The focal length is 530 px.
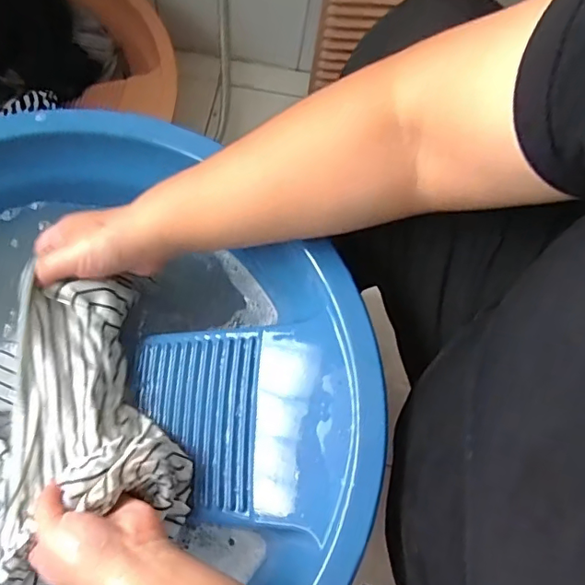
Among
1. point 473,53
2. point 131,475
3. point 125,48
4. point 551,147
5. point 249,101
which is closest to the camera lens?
point 551,147

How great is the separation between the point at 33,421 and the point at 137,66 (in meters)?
0.692

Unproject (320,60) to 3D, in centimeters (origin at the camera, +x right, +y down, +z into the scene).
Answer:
(3.3, -32.5, 81.9)

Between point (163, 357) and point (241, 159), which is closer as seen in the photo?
point (241, 159)

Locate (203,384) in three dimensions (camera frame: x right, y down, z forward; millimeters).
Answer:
(-75, 78, 428)

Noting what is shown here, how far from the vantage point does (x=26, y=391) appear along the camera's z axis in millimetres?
390

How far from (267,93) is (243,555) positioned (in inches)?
32.98

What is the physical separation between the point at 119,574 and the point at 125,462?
7.8cm

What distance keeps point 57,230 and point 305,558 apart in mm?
317

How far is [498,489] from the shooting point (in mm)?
235

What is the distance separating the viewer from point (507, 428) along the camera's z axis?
239 millimetres

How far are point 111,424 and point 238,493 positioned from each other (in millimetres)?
111

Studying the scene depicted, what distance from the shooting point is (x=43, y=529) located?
30.2 cm

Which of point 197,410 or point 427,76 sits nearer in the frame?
point 427,76

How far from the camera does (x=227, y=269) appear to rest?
483 millimetres

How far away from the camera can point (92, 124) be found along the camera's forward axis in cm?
44.6

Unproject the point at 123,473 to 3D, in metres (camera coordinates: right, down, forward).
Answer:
(-0.116, 0.125, 0.340)

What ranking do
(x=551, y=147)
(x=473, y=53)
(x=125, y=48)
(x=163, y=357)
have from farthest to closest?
(x=125, y=48) > (x=163, y=357) > (x=473, y=53) > (x=551, y=147)

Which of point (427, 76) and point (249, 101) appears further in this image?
point (249, 101)

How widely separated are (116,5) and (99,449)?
2.514 feet

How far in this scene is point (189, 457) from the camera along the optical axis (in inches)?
15.73

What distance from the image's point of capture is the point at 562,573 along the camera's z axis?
199mm

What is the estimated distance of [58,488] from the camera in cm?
32.5
